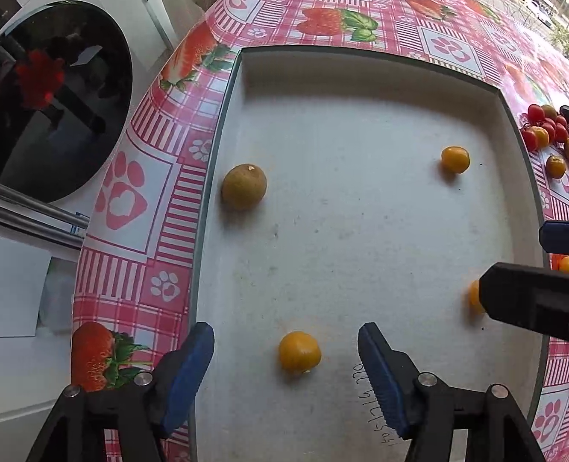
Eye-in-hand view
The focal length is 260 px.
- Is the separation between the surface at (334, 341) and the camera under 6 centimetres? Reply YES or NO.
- NO
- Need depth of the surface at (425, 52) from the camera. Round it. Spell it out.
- twenty centimetres
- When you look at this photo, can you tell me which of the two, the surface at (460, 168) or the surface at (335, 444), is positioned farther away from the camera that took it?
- the surface at (460, 168)
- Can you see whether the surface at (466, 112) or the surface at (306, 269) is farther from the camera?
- the surface at (466, 112)
